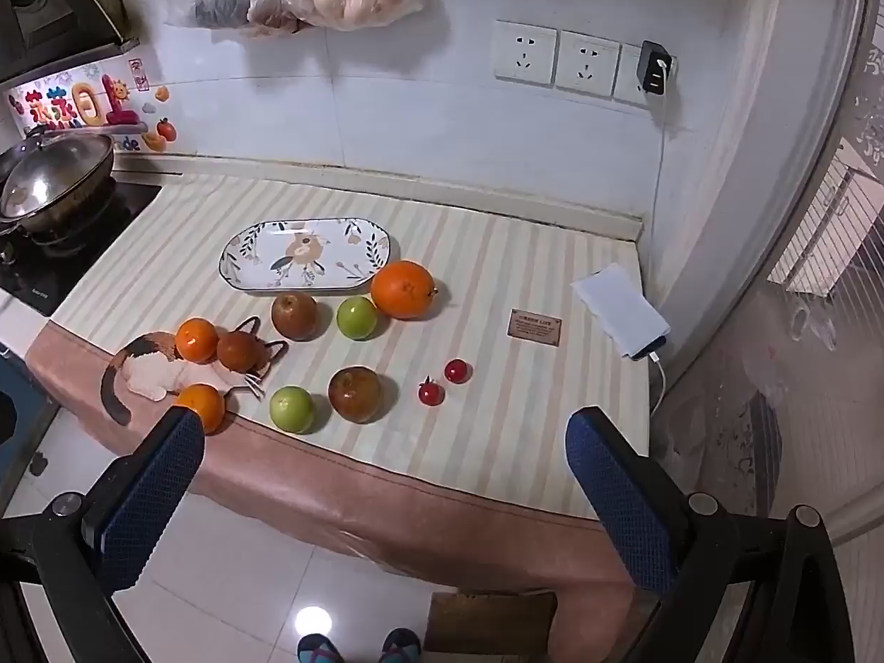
Prompt: Is the brown fruit @ (x=295, y=310) too broad to fit between fingers with a 3 centimeters opening?
Response: yes

Prompt: Toward which side of the frame must the small brown label be moved to get to the brown fruit @ (x=295, y=310)? Say left or right.
Response: left

Prompt: Left or right: which way does the white oval plate @ (x=271, y=256) travel to reach the small brown label in this shot?
Response: right

